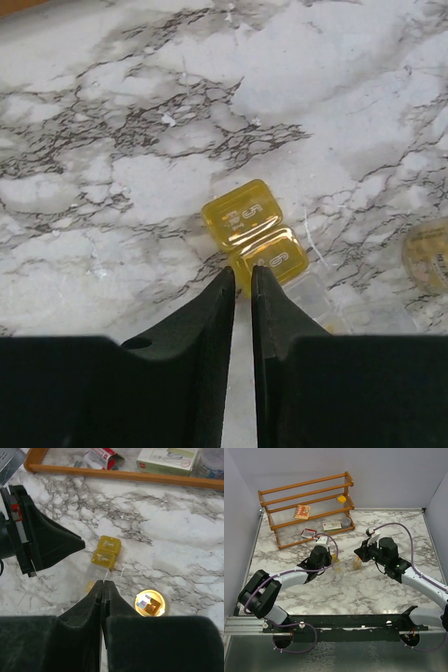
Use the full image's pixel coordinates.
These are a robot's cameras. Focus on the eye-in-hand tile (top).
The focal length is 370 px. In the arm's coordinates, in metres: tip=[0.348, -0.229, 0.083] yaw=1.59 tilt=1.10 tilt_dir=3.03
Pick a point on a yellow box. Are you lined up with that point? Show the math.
Yellow box: at (254, 229)
Going straight down, the gripper lands at: (220, 284)
Gap right in the image ≈ 0.014 m
Gap up in the image ≈ 0.029 m
Image right, in the arm's axes = (cos(yaw), sin(yaw)) = (cos(1.59), sin(1.59)) = (-0.019, 1.000)
Image up, in the arm's axes = (-sin(yaw), cos(yaw)) = (-1.000, -0.019)
Move = gap right × image right + gap up × image up = 0.014 × (-0.019, 1.000) + 0.029 × (-1.000, -0.019) = (-0.029, 0.013) m
Goal = tip + move = (0.348, -0.229) + (-0.029, 0.013) = (0.319, -0.216) m
Length of the move = √((-0.029)² + 0.013²) = 0.032 m
Lined up (within 0.02 m)? 0.032 ≥ 0.02, so no
